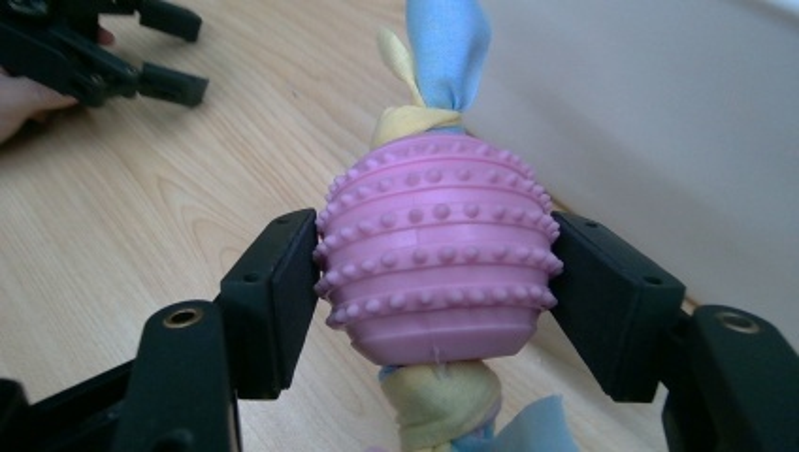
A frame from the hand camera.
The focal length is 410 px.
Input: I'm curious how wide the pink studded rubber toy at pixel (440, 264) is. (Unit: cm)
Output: 5.2
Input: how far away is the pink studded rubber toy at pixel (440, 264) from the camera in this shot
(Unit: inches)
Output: 3.0
